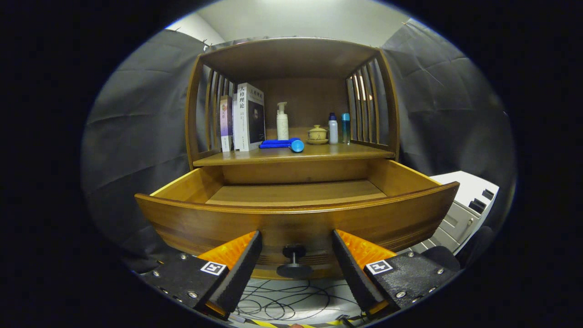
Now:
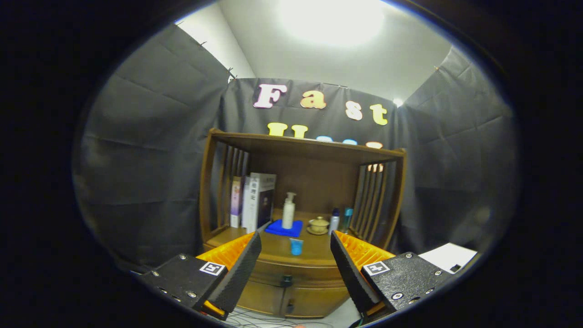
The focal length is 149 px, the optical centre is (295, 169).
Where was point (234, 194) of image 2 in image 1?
[223, 112]
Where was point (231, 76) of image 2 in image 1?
[206, 46]
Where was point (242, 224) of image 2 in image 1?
[234, 146]
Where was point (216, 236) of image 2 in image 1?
[205, 157]
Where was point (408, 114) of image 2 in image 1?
[387, 54]
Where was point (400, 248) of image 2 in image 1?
hidden
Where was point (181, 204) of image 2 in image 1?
[173, 163]
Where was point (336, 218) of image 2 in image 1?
[334, 122]
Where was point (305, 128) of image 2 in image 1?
hidden
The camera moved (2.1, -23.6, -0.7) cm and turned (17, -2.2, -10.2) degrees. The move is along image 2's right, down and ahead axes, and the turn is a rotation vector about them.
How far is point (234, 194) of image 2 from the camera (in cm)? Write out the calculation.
Match in image 1: (223, 112)
Lens distortion: too large to triangulate
Estimated depth ≈ 52.5 cm
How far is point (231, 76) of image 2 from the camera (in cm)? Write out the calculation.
Match in image 1: (206, 46)
Lens distortion: too large to triangulate
Estimated depth ≈ 124.0 cm
